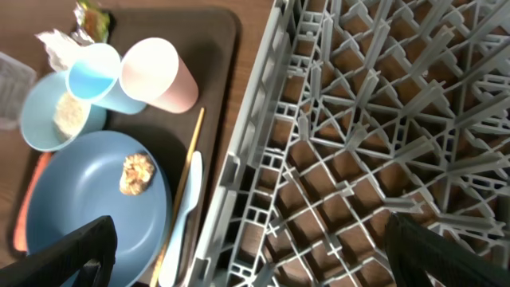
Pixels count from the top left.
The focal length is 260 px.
The lateral correction needed for the pink cup at (158, 83) is to the left.
The horizontal offset in the image from the tool tip to the blue plate at (76, 195) is 0.253 m left.
